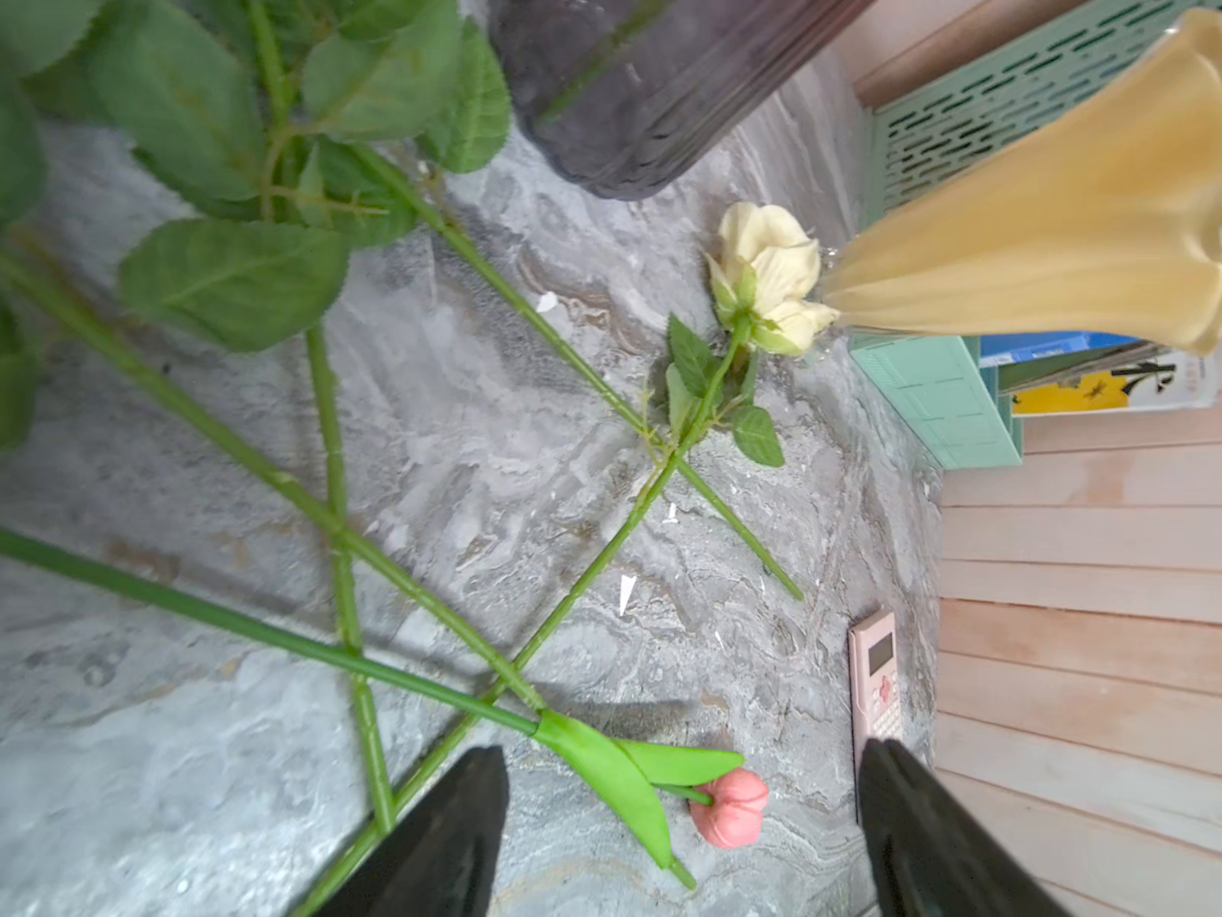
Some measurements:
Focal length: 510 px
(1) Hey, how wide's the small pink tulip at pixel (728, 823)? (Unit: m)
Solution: 0.040 m wide.
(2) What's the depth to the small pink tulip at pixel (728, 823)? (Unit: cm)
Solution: About 25.9 cm.
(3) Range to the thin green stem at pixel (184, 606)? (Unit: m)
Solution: I'd estimate 0.126 m.
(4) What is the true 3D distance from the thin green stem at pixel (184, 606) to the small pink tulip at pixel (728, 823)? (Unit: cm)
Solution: Close to 24.0 cm.
